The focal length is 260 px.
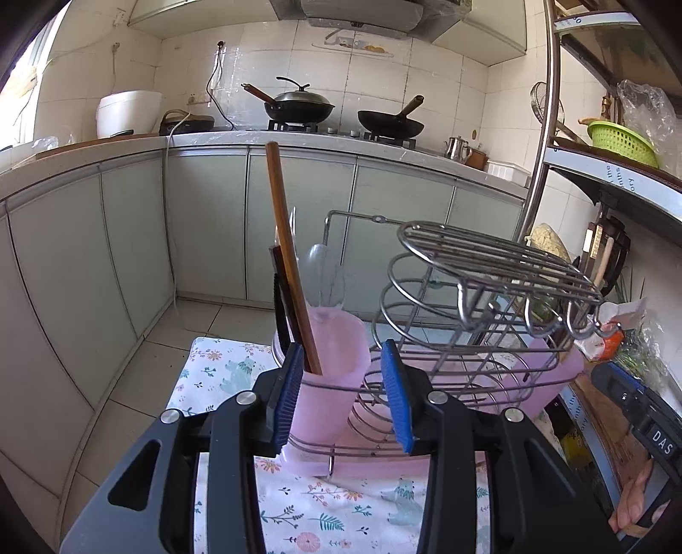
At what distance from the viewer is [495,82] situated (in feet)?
3.258

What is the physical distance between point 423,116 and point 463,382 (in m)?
1.441

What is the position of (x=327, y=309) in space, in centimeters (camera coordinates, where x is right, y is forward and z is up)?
(-1.0, 17.6, -1.9)

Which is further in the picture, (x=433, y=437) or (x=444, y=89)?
(x=444, y=89)

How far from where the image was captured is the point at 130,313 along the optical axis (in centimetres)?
71.9

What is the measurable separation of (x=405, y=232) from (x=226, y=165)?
0.917 meters

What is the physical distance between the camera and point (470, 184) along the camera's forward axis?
2.929 ft

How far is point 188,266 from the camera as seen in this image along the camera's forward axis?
101.6cm

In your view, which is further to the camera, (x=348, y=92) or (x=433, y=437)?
(x=348, y=92)

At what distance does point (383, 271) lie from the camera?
1069 mm

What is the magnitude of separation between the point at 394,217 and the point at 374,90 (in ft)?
2.684

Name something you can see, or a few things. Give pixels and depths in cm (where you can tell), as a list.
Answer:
- brown chopstick (290, 260): 13.9 cm
- clear spoon (326, 277)

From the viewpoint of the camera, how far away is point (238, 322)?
1.061 m

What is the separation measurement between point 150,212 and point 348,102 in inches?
43.68

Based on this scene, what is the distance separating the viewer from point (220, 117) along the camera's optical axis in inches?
45.38

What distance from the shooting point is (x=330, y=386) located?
0.137m

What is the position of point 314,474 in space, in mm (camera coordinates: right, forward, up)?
(-26, 200, -185)

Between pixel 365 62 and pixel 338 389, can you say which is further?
pixel 365 62
